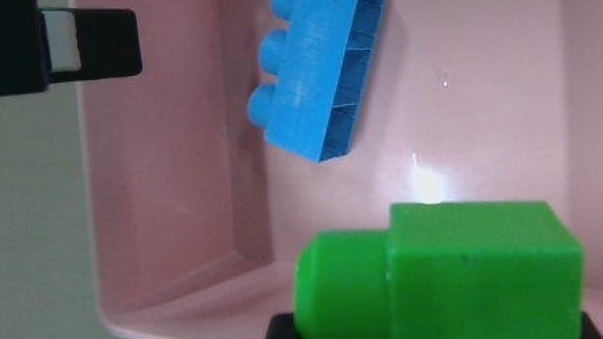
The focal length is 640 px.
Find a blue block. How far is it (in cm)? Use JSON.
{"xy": [318, 60], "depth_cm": 33.6}
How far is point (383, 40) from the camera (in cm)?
35.1
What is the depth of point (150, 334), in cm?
31.5
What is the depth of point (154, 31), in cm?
35.6
